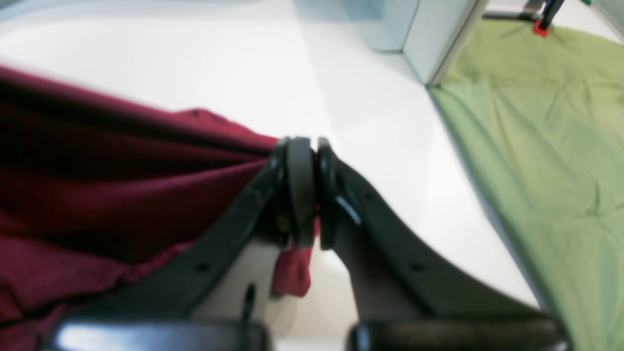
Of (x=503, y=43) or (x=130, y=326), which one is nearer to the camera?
(x=130, y=326)

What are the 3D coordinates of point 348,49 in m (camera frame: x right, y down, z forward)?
(0.064, -0.219, 0.463)

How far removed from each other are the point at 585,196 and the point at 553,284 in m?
0.151

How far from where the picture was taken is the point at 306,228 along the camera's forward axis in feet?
0.335

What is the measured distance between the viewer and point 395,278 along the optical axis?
57 mm

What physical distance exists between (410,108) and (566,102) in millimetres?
284

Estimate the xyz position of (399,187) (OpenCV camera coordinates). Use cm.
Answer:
(10.0, 1.3, 30.7)

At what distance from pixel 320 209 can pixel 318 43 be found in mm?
438

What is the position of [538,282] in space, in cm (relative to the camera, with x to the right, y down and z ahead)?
(22.2, 10.4, 25.9)

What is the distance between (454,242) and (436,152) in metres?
0.123

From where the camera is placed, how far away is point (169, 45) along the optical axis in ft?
1.350

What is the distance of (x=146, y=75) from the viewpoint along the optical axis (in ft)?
1.202

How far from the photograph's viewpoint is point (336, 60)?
44.1 centimetres

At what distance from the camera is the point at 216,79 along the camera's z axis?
379mm

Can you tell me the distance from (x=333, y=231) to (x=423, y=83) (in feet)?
1.311

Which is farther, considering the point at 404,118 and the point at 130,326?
the point at 404,118

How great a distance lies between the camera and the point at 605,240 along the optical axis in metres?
0.297

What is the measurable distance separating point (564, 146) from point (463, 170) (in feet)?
0.584

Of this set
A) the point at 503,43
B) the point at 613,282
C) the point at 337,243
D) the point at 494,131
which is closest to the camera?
the point at 337,243

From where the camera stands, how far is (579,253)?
0.281 metres

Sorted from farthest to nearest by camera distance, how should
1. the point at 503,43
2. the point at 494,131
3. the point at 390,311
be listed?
the point at 503,43 > the point at 494,131 > the point at 390,311

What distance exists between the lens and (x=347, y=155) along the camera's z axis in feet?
1.067
